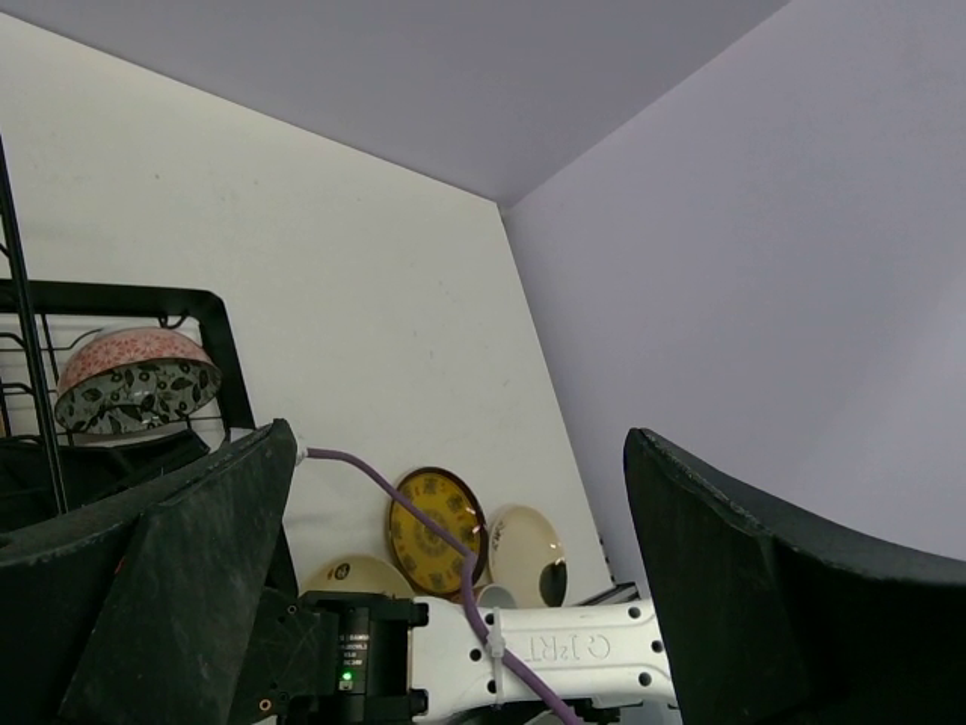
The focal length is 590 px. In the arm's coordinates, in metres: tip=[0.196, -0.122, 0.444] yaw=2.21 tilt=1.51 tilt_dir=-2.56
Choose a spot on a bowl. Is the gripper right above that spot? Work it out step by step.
Bowl: at (139, 378)
Where the gripper would land: (28, 637)
Offset right in the image ≈ -0.012 m (as if seen from straight overhead; perspective puts the point's pixel right of the landing spot)
Offset up in the image ≈ 0.172 m
Image right, in the arm's axes = (cos(yaw), sin(yaw)) = (cos(2.21), sin(2.21)) = (-0.597, 0.803)
Image up, in the arm's axes = (-sin(yaw), cos(yaw)) = (-0.803, -0.597)
Move = offset right · image right + offset up · image up = -0.012 · (-0.597, 0.803) + 0.172 · (-0.803, -0.597) = (-0.131, -0.112) m
Target = tip + move = (0.196, -0.122) + (-0.131, -0.112) = (0.065, -0.234) m
Distance to move = √((-0.131)² + (-0.112)²) = 0.172 m
Lined up (within 0.02 m)? 0.172 ≥ 0.02, so no
